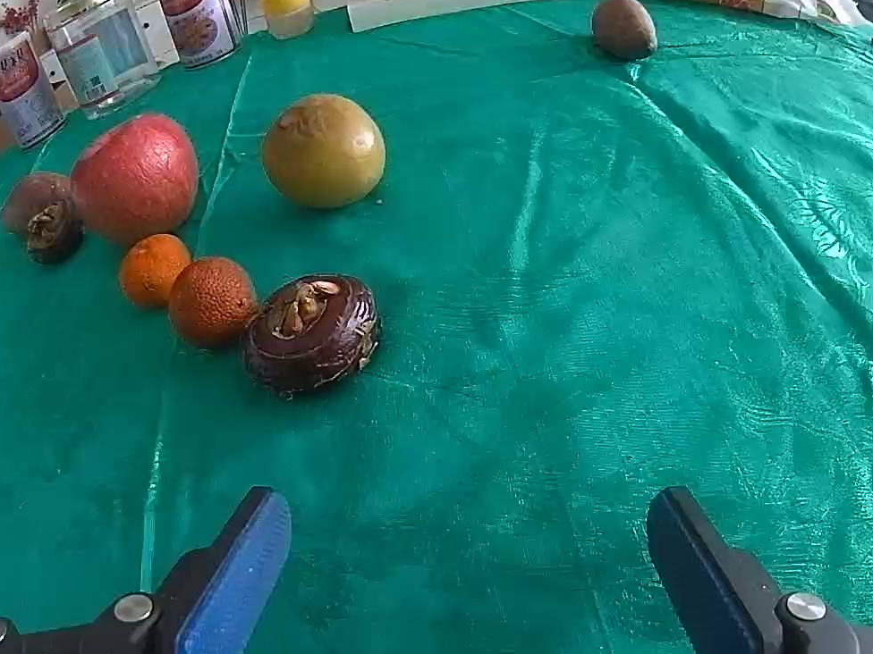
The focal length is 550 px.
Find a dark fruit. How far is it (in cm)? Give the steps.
Location: (315, 332)
Opposite edges: (243, 358), (375, 307)
Apparent span = √((375 − 243)² + (358 − 307)²) = 142 px
Physical span ≈ 4.4 cm
Distance from the camera = focal length × physical span / apparent span = 550 × 4.4 / 142 = 17.0 cm
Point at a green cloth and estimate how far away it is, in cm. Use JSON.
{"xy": [703, 264], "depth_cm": 18.3}
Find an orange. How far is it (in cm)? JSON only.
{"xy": [156, 260], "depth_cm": 19.7}
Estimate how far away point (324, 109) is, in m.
0.21
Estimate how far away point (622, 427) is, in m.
0.15
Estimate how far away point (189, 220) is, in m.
0.25
